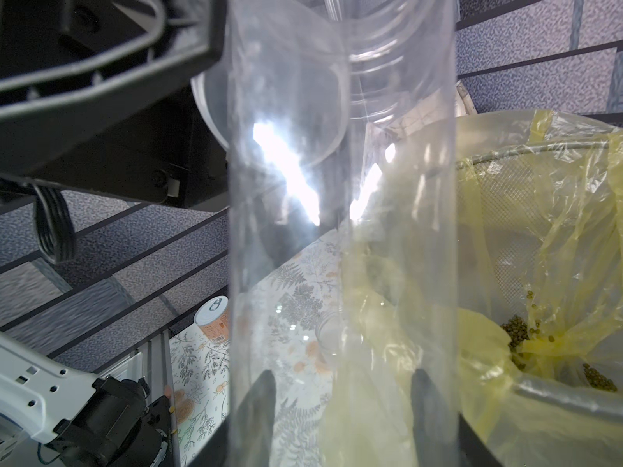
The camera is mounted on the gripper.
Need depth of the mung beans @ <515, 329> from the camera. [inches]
11.3 in
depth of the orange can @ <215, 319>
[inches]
22.5 in
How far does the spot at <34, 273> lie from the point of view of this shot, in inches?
22.1 in
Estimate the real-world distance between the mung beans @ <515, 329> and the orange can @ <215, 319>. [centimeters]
53.1 cm
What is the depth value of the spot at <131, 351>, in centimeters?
68.1 cm
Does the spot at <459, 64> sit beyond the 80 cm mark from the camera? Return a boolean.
false
